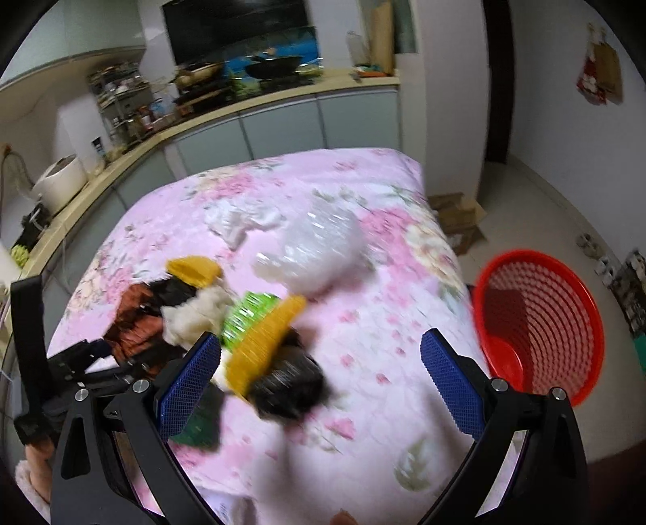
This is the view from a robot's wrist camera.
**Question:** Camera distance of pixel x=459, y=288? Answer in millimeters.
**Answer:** Roughly 214 millimetres.

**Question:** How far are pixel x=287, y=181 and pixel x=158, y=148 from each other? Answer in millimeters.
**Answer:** Roughly 1019 millimetres in a straight line.

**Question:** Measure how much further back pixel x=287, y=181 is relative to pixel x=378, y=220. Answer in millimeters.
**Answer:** I'd say 111 millimetres.

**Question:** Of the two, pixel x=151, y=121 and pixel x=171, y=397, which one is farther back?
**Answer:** Pixel x=151, y=121 lies farther out.

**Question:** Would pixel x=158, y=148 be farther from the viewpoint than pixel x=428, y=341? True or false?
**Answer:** true

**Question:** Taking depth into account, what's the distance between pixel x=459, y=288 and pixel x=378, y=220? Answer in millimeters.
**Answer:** It's about 126 millimetres.

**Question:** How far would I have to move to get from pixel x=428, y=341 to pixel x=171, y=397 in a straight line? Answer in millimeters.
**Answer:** Around 105 millimetres, point to point.

